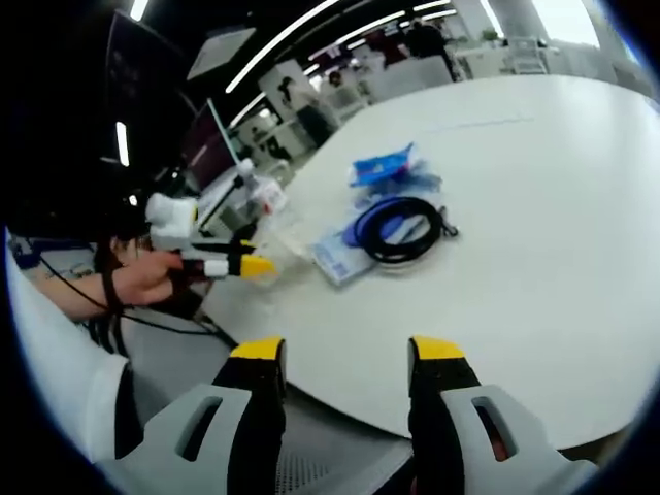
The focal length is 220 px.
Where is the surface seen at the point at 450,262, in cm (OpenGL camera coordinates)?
(12.1, -2.3, -22.0)

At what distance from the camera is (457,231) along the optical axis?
0.231 metres

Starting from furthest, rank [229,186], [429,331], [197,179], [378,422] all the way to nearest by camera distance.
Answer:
[197,179], [229,186], [429,331], [378,422]

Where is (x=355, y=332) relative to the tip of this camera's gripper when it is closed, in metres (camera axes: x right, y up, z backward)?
(0.005, -0.043, -0.096)

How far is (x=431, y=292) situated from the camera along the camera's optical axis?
0.688ft

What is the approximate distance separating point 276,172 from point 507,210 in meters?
1.914

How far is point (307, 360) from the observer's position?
226 mm

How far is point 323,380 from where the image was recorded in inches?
7.84

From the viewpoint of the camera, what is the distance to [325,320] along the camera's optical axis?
0.256 m

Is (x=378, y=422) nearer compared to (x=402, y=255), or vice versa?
(x=378, y=422)

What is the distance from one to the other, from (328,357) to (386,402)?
0.279ft

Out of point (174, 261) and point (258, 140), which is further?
point (258, 140)

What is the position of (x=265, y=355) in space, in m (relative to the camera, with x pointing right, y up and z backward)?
(-0.033, -0.051, -0.084)

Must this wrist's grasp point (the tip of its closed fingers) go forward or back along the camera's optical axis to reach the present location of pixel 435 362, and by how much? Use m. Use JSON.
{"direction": "back", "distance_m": 0.058}

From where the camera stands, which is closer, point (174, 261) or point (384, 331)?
point (384, 331)

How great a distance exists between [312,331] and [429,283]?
0.149 meters

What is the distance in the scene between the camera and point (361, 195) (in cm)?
41.0

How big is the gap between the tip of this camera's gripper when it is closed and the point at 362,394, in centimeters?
9.9

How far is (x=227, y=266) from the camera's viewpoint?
0.257m

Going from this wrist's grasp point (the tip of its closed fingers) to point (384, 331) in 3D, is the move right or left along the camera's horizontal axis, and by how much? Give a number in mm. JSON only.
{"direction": "right", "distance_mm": 33}

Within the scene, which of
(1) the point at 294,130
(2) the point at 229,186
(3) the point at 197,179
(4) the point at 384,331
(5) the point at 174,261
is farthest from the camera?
(1) the point at 294,130

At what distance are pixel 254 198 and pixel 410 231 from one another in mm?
287

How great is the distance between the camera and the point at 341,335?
229mm

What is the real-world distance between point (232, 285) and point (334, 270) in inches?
11.41

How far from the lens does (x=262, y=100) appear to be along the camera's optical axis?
11.636ft

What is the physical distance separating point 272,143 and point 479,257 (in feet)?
14.452

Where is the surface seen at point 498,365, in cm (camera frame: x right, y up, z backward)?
(13.1, -10.2, -12.4)
